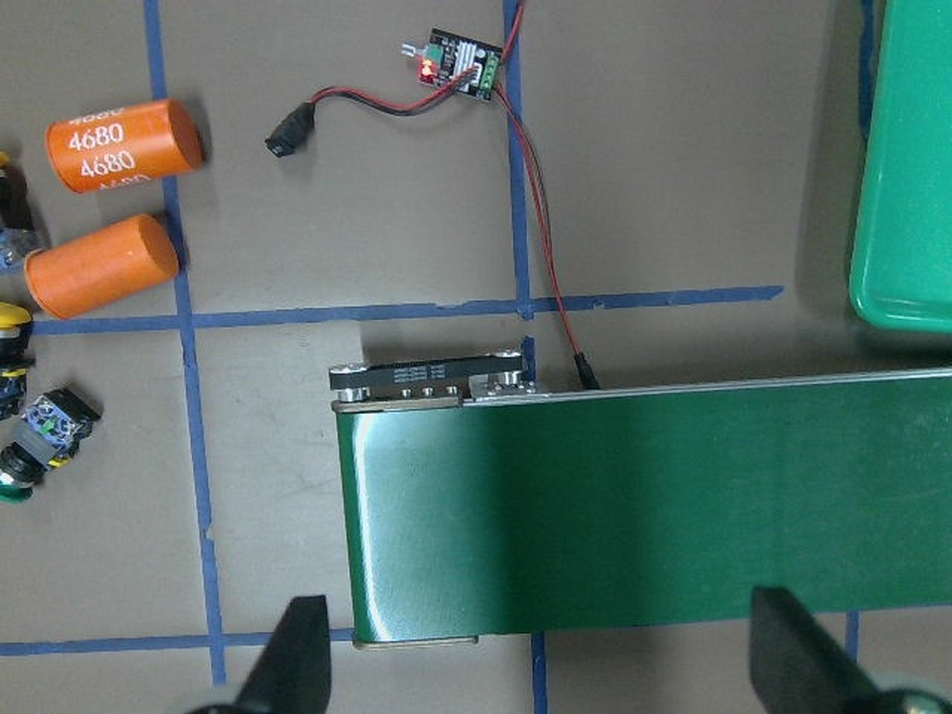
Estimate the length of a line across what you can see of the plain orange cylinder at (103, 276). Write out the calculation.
Actual size: about 4.4 cm
Edge pixels: (89, 235), (112, 301)
Size in pixels = sqrt((112 - 89)^2 + (301 - 235)^2) = 70 px
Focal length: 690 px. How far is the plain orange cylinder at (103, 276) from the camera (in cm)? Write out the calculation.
Distance = focal length * actual size / size in pixels = 690 * 4.4 / 70 = 43.4 cm
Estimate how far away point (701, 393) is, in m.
0.425
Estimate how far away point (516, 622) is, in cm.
43.9
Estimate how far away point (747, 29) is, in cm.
46.9
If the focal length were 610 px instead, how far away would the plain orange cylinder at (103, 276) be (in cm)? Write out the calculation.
Distance = focal length * actual size / size in pixels = 610 * 4.4 / 70 = 38.3 cm
